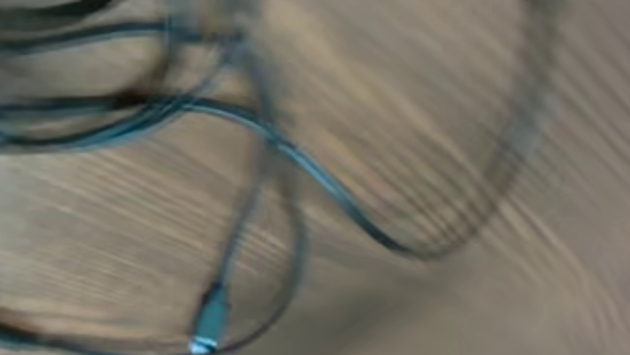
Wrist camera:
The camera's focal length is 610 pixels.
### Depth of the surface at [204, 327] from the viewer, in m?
0.324 m

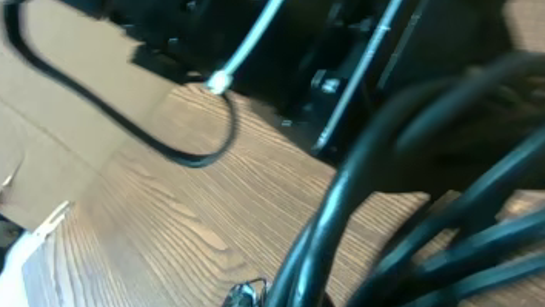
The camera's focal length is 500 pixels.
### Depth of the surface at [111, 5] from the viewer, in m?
0.123 m

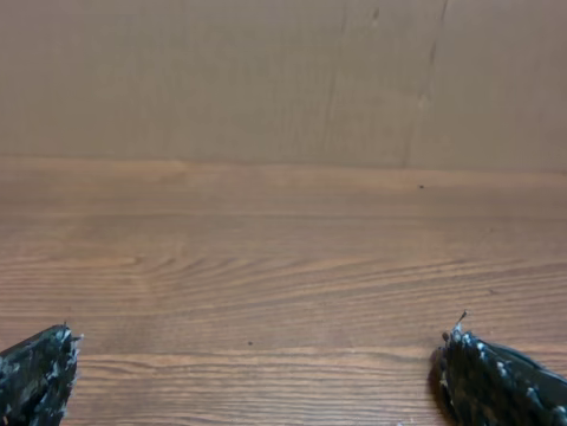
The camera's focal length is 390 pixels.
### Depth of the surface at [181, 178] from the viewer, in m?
0.559 m

